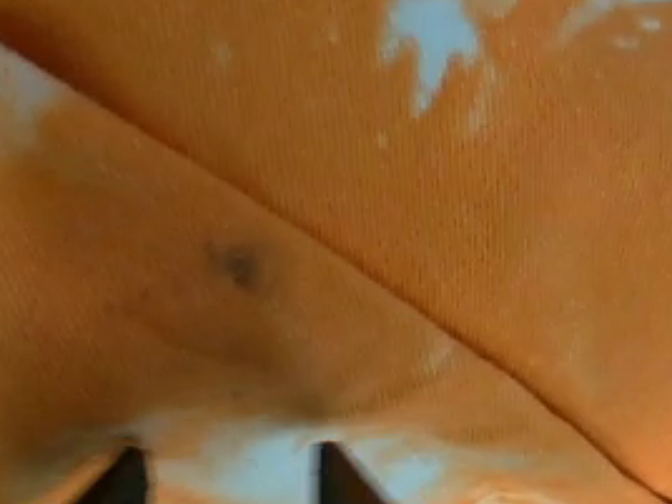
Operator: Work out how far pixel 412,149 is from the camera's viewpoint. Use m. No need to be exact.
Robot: 0.13 m
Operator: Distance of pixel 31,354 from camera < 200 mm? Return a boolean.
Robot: true
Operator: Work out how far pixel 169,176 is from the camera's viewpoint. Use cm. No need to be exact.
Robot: 12 cm
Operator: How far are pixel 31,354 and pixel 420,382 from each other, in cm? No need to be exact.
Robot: 6 cm
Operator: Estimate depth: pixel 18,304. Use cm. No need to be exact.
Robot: 12 cm
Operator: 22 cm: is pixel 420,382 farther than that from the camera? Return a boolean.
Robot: false
